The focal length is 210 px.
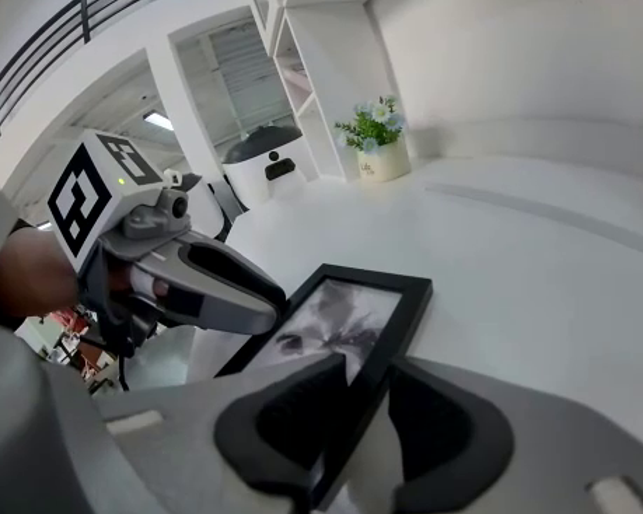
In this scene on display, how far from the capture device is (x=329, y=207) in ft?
1.422

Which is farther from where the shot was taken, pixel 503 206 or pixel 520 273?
pixel 503 206

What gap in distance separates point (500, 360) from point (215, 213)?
138.0 cm

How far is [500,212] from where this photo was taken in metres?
0.186

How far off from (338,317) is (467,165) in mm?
365

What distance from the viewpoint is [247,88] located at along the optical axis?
125.85 inches

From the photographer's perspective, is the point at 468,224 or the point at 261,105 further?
the point at 261,105

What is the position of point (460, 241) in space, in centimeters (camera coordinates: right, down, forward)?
(13.7, -1.5, 18.0)

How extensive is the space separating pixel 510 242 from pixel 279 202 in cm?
66.5

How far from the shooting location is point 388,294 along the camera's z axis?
0.490 feet

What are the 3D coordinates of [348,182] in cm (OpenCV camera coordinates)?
(7.0, -20.7, 56.4)

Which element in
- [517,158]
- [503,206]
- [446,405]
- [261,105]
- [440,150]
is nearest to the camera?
[446,405]

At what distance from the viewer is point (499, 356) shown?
3.45 inches

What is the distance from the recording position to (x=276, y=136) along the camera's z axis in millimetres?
1086

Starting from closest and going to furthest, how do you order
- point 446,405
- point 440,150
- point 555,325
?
point 446,405, point 555,325, point 440,150

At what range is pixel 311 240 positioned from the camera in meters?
0.328

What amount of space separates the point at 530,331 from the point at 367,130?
0.451 metres

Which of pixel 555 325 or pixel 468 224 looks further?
pixel 468 224

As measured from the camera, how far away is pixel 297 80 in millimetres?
545

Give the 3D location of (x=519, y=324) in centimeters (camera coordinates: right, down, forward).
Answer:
(12.1, 4.4, 9.3)

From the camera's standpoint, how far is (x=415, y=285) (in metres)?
0.144

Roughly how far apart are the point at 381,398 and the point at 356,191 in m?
0.429

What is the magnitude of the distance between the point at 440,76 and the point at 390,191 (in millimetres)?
333
